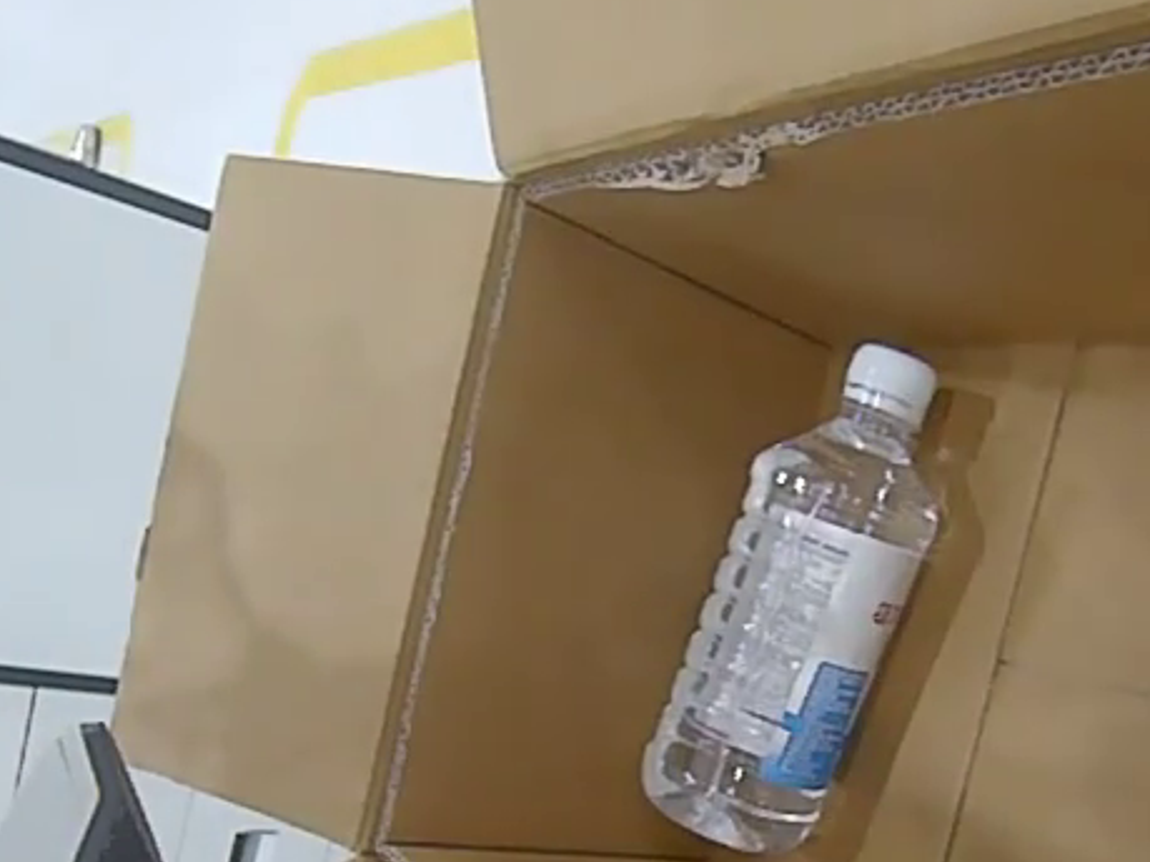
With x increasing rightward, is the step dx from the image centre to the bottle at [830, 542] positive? yes
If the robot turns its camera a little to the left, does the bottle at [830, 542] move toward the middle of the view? no
